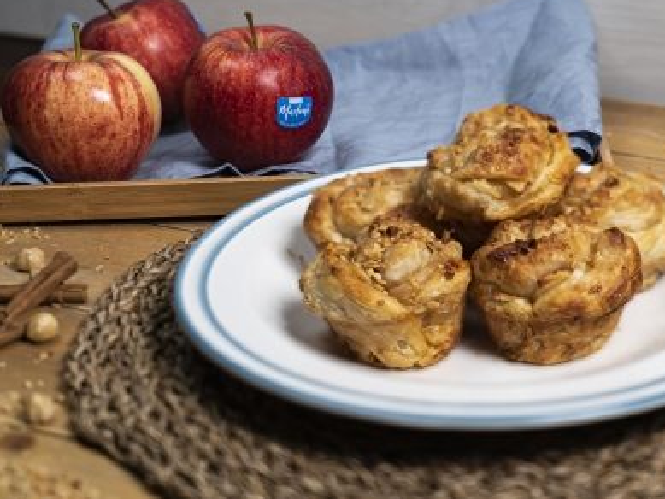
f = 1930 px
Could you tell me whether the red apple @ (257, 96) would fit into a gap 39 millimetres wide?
no
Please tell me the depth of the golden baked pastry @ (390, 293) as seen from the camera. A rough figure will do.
780 millimetres
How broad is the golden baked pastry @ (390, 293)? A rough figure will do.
66 millimetres
